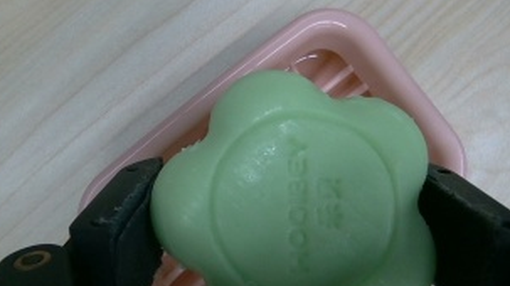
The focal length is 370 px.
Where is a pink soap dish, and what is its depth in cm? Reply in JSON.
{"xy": [329, 47], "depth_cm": 13.8}
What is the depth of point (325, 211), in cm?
7.3
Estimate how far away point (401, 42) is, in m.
0.161
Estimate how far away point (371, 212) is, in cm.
7.3
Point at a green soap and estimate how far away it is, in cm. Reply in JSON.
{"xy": [286, 216], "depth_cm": 7.3}
